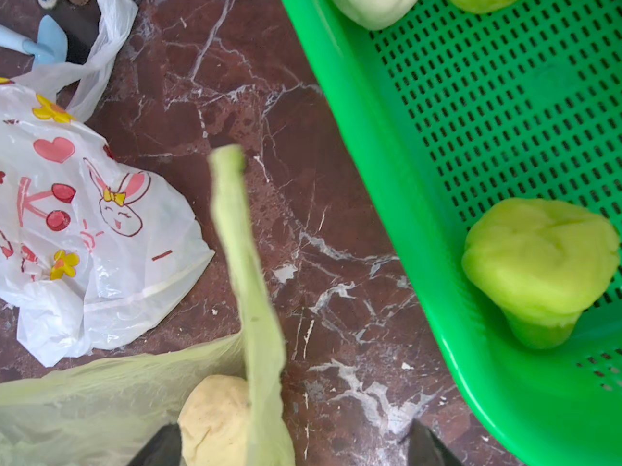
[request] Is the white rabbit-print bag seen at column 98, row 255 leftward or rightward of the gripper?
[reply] The white rabbit-print bag seen at column 98, row 255? left.
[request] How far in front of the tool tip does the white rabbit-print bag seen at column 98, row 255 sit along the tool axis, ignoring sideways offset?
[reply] Looks like 220 mm.
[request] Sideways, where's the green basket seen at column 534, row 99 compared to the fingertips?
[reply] About 164 mm right, I think.
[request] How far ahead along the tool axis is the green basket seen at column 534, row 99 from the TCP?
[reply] Looks like 181 mm.
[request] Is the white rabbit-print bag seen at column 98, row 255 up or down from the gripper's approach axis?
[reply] Go down.
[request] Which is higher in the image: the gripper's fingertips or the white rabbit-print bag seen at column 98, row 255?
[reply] In the image, the white rabbit-print bag seen at column 98, row 255 appears higher than the gripper's fingertips.
